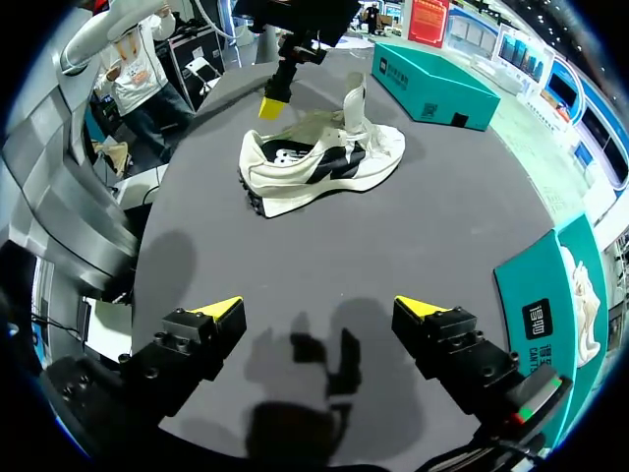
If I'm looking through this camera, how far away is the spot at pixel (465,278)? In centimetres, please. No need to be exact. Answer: 25
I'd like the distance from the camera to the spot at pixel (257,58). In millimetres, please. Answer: 2399
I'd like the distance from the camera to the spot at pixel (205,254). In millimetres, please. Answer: 281
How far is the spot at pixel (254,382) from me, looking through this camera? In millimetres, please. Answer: 194
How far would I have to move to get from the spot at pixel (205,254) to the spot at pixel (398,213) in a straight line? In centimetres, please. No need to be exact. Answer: 30
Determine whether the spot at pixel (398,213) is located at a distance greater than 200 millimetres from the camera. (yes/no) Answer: Yes
